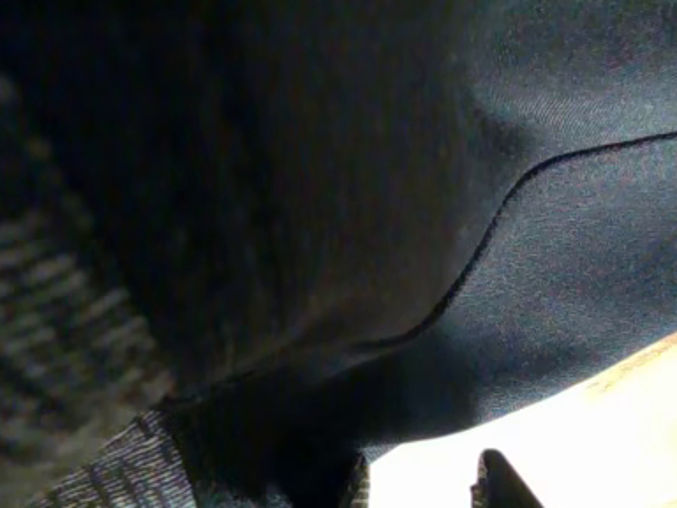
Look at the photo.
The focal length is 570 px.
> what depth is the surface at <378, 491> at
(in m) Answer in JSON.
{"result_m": 0.122}
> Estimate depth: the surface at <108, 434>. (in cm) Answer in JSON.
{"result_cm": 8.9}
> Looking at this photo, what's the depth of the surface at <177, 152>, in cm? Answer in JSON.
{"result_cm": 7.6}
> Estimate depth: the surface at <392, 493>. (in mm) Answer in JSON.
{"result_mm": 124}
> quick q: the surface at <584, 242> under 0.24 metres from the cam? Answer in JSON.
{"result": true}
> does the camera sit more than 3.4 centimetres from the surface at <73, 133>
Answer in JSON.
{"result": true}
